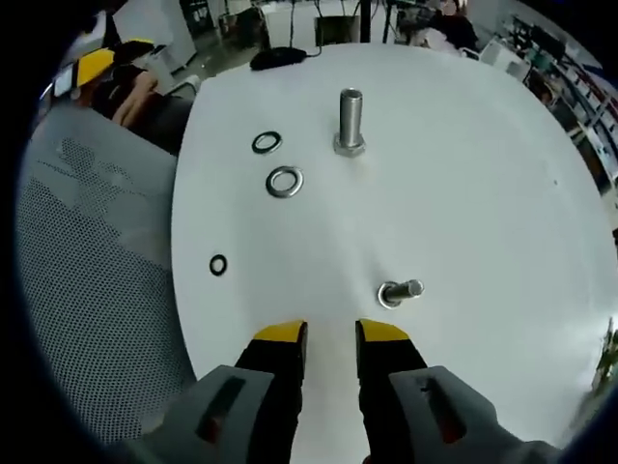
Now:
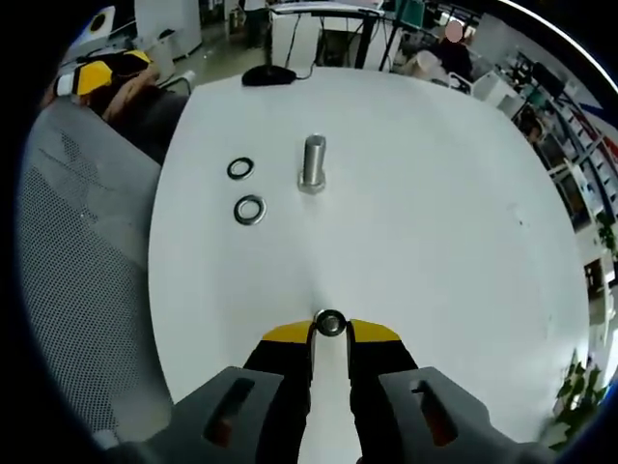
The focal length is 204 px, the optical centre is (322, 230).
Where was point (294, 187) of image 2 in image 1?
[330, 152]
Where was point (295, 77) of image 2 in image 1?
[306, 55]
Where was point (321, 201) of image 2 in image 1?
[362, 163]
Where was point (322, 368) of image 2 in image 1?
hidden
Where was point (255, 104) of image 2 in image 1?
[270, 83]
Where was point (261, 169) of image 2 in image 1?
[289, 140]
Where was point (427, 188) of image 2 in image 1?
[465, 147]
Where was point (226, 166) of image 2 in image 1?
[250, 142]
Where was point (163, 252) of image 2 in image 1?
[187, 243]
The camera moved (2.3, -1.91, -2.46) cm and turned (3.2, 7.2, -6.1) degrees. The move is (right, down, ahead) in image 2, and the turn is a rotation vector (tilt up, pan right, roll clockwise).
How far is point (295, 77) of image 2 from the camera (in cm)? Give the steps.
In image 1: (306, 55)
Lens distortion: too large to triangulate
Depth by eye ≈ 33.2 cm
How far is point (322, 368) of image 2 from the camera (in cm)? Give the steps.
In image 1: hidden, so can't triangulate
Depth by eye ≈ 15.6 cm
